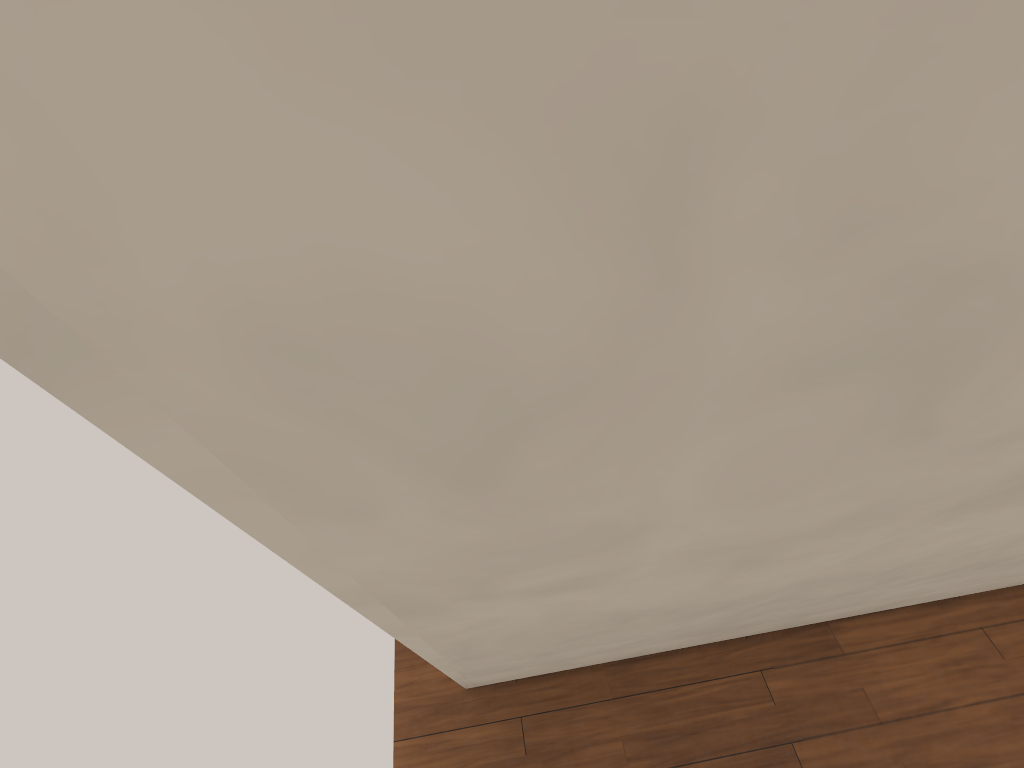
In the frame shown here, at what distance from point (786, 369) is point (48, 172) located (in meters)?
0.493

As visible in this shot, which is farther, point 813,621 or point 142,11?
point 813,621

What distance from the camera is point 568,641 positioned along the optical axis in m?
1.457

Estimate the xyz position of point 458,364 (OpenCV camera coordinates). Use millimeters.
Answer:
(-39, -14, 319)

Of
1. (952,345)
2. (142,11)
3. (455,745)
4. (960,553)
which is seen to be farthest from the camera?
(455,745)

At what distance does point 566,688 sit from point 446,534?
2.067 metres

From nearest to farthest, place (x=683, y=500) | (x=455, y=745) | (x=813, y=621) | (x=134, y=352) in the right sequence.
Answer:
(x=134, y=352) < (x=683, y=500) < (x=455, y=745) < (x=813, y=621)

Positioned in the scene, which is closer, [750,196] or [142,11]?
[142,11]

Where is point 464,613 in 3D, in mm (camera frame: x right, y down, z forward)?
(-100, 484, 923)

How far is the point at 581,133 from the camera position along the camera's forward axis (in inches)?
8.16

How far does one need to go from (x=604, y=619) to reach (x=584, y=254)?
1.246m

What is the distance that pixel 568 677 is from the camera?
2.170 metres

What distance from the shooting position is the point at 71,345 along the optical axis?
256 millimetres

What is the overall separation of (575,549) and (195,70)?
27.30 inches

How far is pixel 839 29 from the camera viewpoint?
190mm

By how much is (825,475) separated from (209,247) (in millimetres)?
737

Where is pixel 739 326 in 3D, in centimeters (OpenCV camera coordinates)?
(17.4, -4.4, 33.5)

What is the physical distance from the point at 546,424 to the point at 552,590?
618mm

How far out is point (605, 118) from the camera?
0.204 m

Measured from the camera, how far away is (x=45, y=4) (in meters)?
0.148

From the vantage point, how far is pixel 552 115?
19.9 centimetres

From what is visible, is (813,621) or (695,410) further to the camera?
(813,621)

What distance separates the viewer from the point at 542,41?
0.177m
